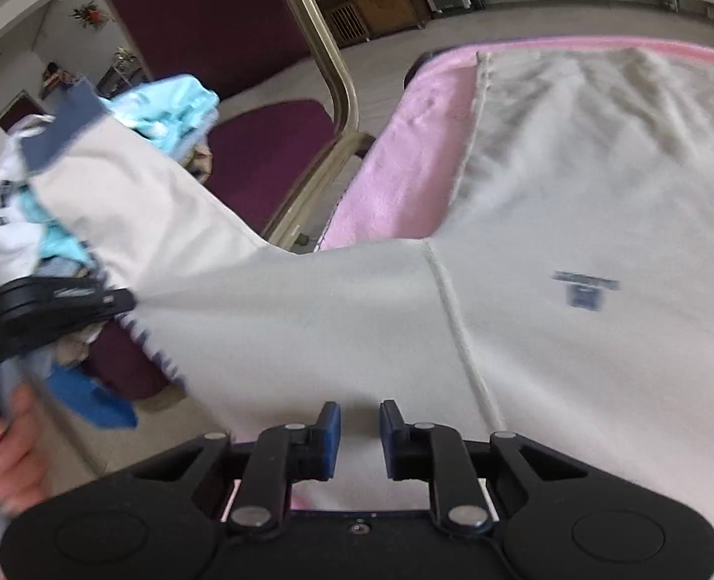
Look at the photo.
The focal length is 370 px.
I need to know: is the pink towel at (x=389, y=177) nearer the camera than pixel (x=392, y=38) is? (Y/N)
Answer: Y
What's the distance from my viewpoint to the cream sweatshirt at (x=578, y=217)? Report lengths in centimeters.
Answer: ~19.6 cm
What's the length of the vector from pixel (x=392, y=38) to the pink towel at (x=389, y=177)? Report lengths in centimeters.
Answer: ~201.6 cm
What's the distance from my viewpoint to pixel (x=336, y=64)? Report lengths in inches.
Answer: ~15.6 in
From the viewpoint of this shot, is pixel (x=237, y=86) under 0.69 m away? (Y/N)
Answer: Y
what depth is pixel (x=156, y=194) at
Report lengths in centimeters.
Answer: ~26.7 cm
